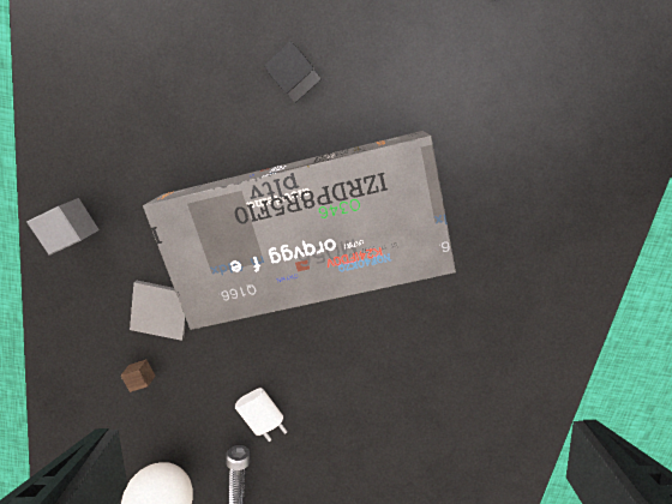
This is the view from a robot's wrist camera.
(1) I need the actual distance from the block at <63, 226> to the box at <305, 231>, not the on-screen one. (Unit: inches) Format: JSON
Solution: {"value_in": 7.9}
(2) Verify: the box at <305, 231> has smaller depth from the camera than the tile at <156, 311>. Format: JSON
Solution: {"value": true}
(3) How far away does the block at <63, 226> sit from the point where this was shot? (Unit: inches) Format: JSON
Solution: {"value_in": 15.2}
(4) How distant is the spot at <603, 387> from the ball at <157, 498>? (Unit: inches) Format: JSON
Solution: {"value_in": 48.5}
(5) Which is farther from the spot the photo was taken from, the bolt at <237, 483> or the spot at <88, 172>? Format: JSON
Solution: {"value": "bolt at <237, 483>"}
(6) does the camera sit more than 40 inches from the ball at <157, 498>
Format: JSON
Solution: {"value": false}
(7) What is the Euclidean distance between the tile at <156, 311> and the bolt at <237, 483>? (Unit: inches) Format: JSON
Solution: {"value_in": 7.8}
